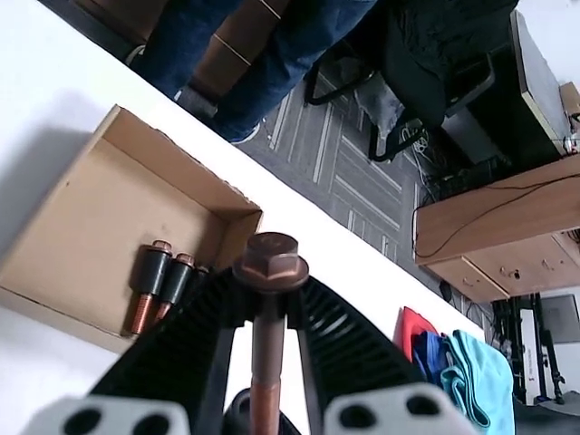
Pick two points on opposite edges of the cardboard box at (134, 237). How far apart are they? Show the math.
True size ≈ 16.6 cm
Opposite edges: (66, 331), (192, 159)
Size in pixels = √((192 - 66)² + (331 - 159)²) = 213 px
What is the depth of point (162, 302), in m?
0.342
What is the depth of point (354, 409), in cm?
7.6
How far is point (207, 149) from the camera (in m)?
0.449
